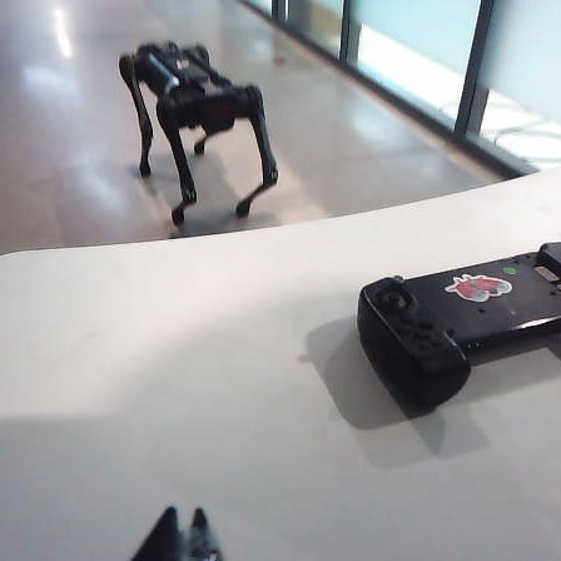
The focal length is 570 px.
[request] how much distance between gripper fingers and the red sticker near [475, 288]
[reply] 40.9 cm
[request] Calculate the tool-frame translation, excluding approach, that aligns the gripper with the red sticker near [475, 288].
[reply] 19.4 cm right, 13.0 cm down
